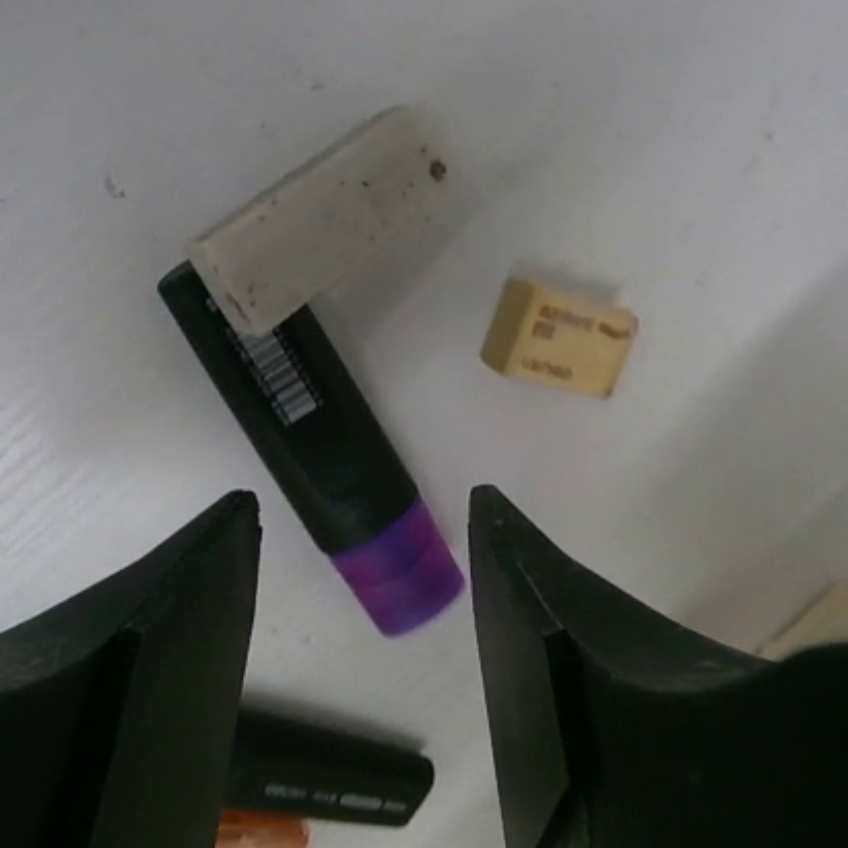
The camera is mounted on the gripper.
With a barrier placed midway between the purple cap at <399, 566> and the small tan eraser at <558, 339>, which side of it in the image, right or left, would the arm reach to grab the purple cap at <399, 566>?
Answer: left
Seen from the wrist camera, if a straight sideways move brings the gripper against the small tan eraser at <558, 339>, which side of the small tan eraser at <558, 339>, right or left, stays untouched?
Answer: right
If this photo were mirrored left-to-right, would the orange cap at <261, 846> appear on the right or left of the purple cap at <399, 566>?
Answer: right
